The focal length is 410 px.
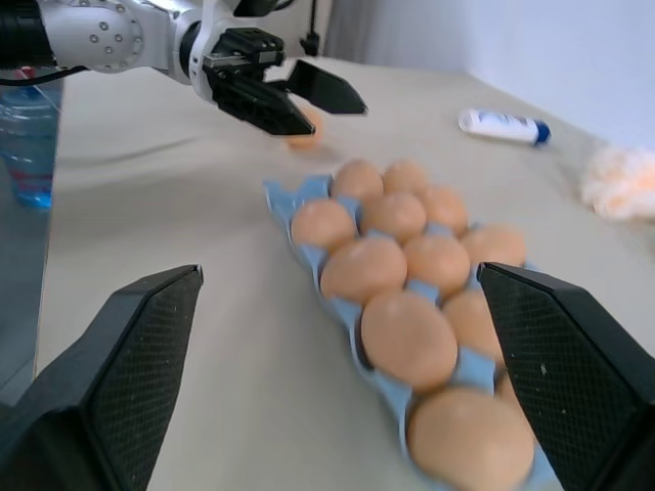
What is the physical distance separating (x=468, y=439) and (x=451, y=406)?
0.01 m

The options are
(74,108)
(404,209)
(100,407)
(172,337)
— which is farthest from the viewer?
(74,108)

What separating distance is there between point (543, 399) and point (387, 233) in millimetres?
196

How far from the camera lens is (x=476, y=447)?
0.17m

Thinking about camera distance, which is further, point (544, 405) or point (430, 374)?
point (430, 374)

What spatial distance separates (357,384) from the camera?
0.23 metres

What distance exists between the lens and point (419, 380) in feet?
0.61

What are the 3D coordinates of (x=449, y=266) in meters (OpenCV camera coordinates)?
(0.075, 0.013, 0.237)

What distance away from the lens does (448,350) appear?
19.2cm

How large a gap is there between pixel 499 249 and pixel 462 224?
37 mm

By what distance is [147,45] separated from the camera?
296 mm

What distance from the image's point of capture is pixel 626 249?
1.242ft

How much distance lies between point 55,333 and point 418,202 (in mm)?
232

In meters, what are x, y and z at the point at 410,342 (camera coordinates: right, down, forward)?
(0.042, 0.046, 0.192)

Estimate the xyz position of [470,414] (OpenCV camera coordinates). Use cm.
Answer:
(6.5, 7.5, 17.7)

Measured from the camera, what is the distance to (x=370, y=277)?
220 millimetres

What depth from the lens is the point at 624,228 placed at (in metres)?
0.41

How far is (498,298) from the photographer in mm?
94

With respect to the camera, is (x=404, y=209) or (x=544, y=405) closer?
(x=544, y=405)

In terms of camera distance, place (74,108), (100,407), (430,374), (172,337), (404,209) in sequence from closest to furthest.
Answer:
(100,407) < (172,337) < (430,374) < (404,209) < (74,108)

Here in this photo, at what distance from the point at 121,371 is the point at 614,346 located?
0.253 ft

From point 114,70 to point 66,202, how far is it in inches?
4.20

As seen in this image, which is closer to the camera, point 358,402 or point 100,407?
point 100,407
